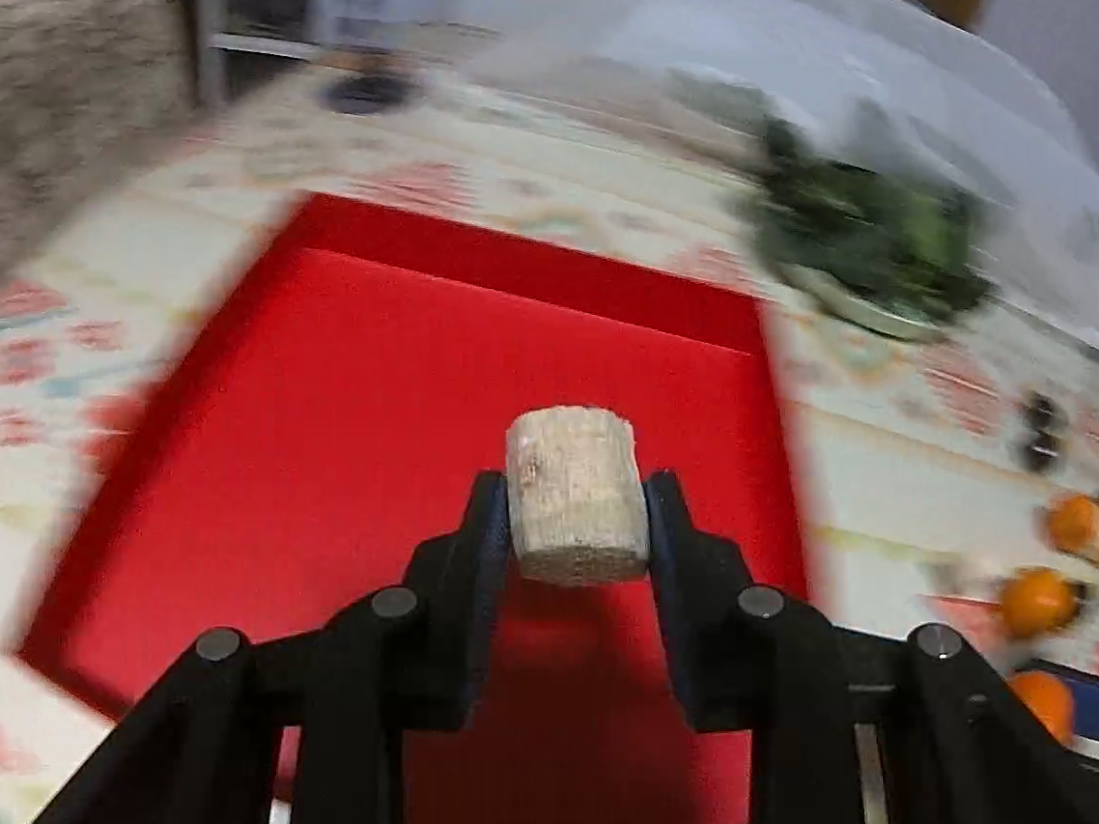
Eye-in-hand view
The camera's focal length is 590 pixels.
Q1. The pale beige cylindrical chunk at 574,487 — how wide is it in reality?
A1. 2.6cm or so.

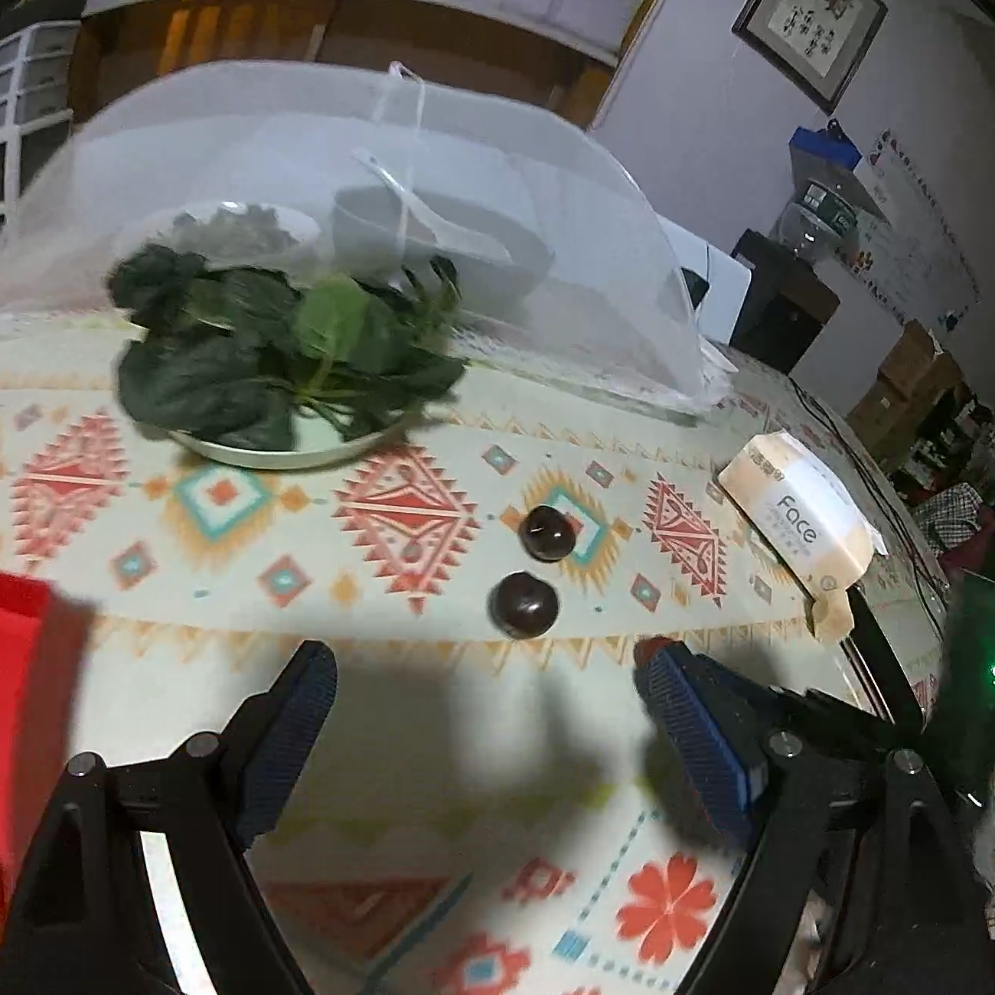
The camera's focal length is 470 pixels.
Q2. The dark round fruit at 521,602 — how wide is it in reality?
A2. 2.9cm or so.

